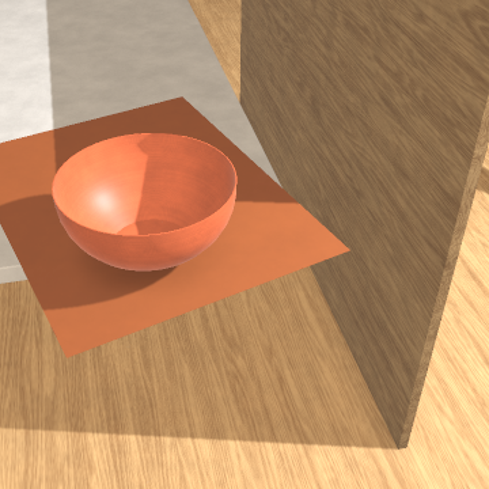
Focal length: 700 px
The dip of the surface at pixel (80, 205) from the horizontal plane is 56°.
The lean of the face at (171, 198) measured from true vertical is 48°.
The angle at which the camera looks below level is 39°.
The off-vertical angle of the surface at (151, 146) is 6°.
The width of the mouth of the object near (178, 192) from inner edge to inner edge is 24.6 cm.
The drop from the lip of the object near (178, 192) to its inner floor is 11.1 cm.
